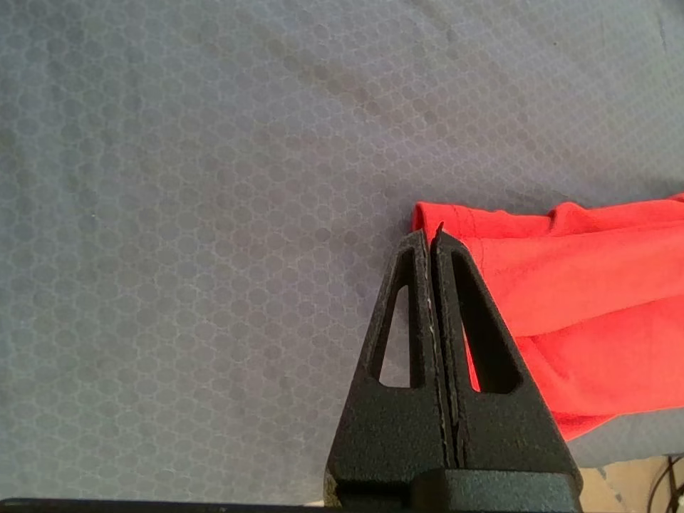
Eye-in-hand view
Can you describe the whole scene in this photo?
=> A black gripper with its two fingers together points into the view from the bottom. Beyond it is a blue-grey fabric surface with a honeycomb-like pattern, and a piece of folded red fabric lies on the right. A bit of tan surface and a dark cable show in the lower right corner.
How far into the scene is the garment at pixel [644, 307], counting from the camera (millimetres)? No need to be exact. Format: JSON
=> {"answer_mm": 255}
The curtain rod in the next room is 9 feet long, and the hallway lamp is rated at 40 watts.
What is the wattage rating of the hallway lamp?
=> The hallway lamp is rated at 40 watts.
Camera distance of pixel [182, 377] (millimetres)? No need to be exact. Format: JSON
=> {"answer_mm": 187}
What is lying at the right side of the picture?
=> A piece of folded red fabric
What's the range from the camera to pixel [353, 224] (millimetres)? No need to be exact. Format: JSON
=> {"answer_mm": 206}
